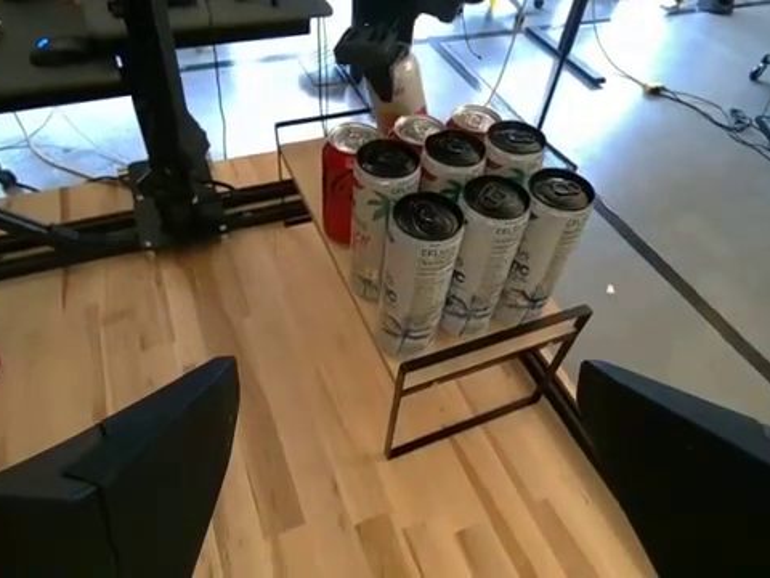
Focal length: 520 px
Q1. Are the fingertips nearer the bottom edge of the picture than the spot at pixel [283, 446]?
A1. No.

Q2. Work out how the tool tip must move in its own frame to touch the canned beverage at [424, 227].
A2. Move the gripper 2.7 centimeters right, 3.7 centimeters down and 28.1 centimeters forward.

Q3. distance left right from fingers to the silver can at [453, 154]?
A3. That's 5.8 centimeters right.

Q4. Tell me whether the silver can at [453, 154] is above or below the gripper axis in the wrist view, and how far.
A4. Looks like 0.6 centimeters up.

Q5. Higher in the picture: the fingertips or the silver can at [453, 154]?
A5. In the picture, the silver can at [453, 154] appears higher than the fingertips.

